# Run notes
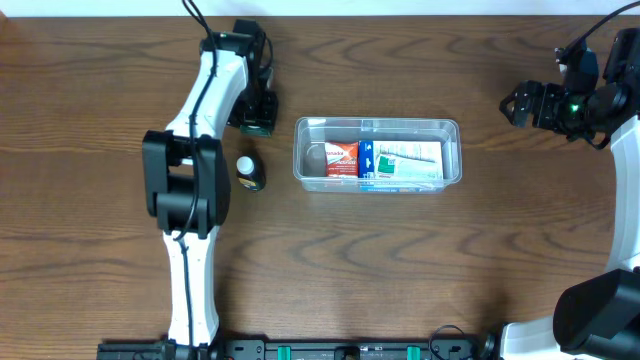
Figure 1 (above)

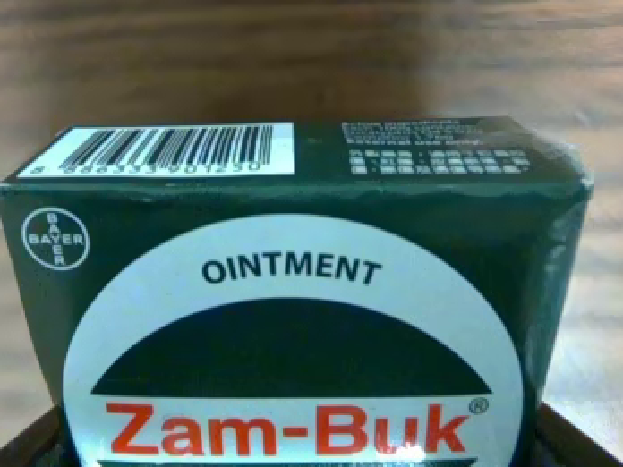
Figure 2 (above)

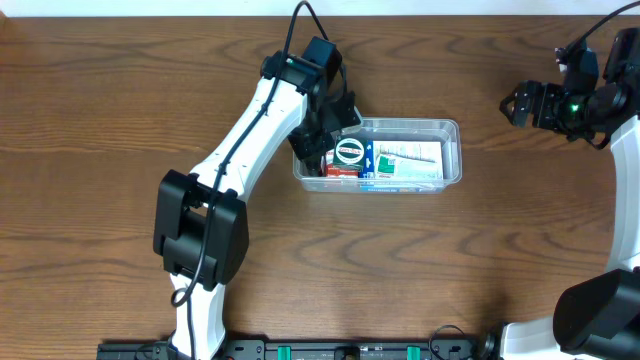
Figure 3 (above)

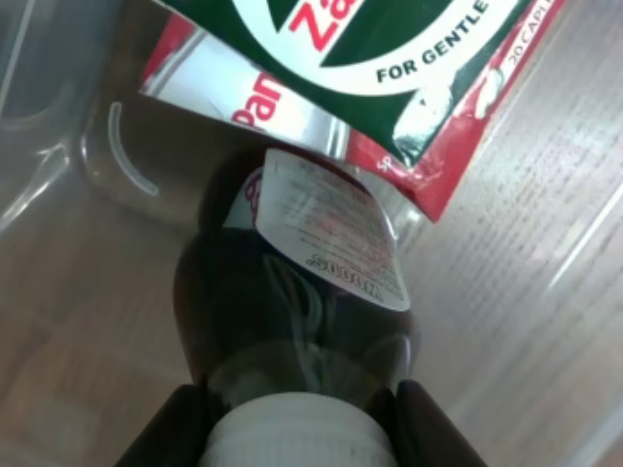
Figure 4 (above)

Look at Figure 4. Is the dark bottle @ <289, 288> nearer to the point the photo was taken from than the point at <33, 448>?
yes
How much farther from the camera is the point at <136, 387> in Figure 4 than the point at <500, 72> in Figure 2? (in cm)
10.9
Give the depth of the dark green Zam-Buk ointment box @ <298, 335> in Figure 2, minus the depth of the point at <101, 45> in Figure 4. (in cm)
-10.2
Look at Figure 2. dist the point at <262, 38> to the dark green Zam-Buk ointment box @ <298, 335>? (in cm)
5.9
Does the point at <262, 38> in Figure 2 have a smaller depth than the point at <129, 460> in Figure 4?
no
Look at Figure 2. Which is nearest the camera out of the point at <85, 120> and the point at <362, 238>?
point at <362, 238>
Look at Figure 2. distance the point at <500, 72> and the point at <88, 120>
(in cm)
7.7
